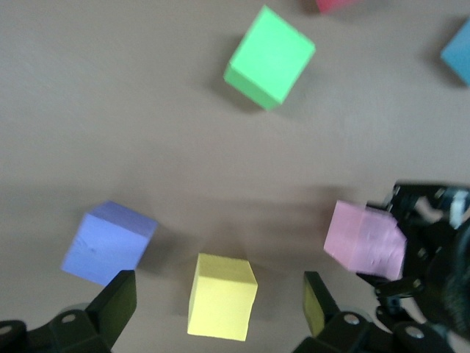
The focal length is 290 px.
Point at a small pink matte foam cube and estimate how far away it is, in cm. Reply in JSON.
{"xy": [366, 242], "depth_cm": 29.0}
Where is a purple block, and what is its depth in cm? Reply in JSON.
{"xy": [113, 237], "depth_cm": 25.7}
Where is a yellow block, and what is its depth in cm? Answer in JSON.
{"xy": [224, 284], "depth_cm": 27.4}
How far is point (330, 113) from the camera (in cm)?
33.0
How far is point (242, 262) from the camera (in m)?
0.327
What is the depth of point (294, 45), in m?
0.259
